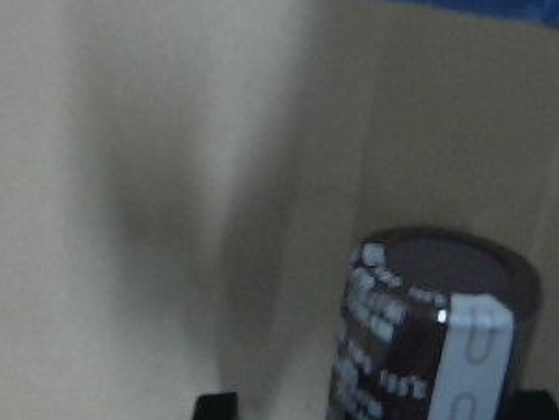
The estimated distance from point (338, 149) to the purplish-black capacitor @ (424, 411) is 0.044m.
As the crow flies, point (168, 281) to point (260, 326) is 0.019m.
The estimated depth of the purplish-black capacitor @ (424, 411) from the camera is 0.128m.
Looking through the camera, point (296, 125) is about 0.144m away.
